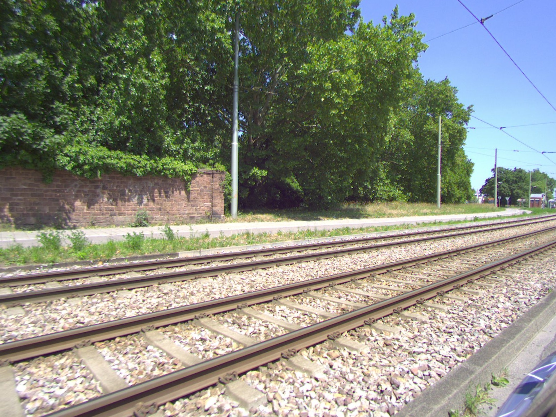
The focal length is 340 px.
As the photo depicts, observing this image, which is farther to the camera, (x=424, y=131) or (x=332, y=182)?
(x=424, y=131)

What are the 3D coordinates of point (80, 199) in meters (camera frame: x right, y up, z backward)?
(-7.10, 0.31, -12.05)

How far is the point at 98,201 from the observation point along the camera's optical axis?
40.8 feet

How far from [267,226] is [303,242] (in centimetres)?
358

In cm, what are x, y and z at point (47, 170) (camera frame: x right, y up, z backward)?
(-778, 124, -1128)

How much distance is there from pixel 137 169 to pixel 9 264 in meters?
7.16

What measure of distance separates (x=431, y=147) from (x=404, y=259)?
42687mm

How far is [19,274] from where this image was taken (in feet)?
20.0

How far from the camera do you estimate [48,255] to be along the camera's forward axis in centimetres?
681

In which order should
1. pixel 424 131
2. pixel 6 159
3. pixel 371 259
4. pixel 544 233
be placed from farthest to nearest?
pixel 424 131 > pixel 544 233 > pixel 6 159 > pixel 371 259

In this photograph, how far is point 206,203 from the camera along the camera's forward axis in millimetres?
15425

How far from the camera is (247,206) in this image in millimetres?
25249

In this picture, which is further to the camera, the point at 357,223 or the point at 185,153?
the point at 357,223

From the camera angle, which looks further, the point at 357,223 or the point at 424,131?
the point at 424,131

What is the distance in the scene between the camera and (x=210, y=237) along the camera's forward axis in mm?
10298

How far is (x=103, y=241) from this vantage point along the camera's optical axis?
28.2 ft

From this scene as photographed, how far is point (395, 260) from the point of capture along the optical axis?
333 inches

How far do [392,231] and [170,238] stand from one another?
10.1 m

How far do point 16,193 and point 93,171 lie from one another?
2.40 m

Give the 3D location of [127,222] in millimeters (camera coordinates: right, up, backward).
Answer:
(-5846, -517, -13087)

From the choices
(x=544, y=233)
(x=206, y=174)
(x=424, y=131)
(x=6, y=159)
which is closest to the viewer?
(x=6, y=159)

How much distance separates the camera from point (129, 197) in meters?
13.2

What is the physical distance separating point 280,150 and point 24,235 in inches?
610
